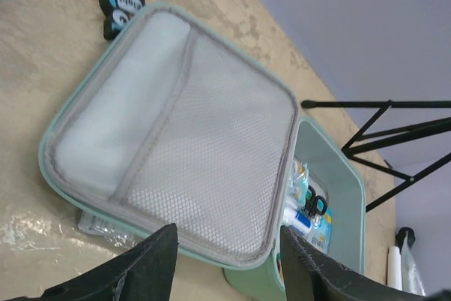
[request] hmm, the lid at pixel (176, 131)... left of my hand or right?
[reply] Left, judging by the image.
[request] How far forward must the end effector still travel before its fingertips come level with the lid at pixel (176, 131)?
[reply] 0.15 m forward.
